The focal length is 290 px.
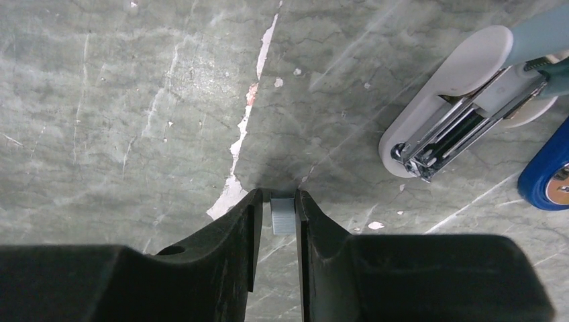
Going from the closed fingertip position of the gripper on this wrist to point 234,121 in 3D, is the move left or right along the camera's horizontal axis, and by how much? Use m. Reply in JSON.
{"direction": "left", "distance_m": 0.019}

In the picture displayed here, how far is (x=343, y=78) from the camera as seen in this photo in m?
0.117

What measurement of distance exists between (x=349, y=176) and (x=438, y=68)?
6.1 centimetres

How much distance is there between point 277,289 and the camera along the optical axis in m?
0.199

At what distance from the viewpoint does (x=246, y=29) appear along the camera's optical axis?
0.108 metres

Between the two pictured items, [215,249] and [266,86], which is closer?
[215,249]

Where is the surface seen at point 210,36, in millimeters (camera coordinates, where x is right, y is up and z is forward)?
(-30, 46, 109)

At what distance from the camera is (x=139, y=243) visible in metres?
0.175

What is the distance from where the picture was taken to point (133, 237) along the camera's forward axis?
172mm

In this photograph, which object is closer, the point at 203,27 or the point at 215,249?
the point at 215,249

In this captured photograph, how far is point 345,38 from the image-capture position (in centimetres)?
10.9

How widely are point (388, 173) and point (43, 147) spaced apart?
0.549 ft

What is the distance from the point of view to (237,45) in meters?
0.111

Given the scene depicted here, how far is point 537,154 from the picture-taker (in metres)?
0.135

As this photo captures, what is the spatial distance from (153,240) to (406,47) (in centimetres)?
16.8

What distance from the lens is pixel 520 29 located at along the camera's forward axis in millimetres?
89

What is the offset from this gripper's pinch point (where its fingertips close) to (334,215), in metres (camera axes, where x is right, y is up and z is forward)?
(0.030, -0.012, 0.010)

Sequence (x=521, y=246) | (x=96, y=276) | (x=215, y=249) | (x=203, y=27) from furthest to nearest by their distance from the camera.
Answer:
(x=521, y=246)
(x=203, y=27)
(x=215, y=249)
(x=96, y=276)

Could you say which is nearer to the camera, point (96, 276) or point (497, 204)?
point (96, 276)

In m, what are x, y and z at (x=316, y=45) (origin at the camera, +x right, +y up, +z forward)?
(0.010, 0.043, 0.111)

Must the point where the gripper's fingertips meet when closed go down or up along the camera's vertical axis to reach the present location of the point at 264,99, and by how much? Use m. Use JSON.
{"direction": "up", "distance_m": 0.044}

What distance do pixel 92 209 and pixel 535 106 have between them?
0.683 feet

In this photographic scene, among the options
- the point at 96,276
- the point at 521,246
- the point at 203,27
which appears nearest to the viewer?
the point at 96,276

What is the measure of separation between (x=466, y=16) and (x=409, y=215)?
98mm

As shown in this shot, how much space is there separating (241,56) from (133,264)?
93 millimetres

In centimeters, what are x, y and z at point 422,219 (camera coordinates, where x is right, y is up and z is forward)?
(7.3, -3.3, 16.0)

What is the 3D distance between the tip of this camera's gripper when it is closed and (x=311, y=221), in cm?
5.3
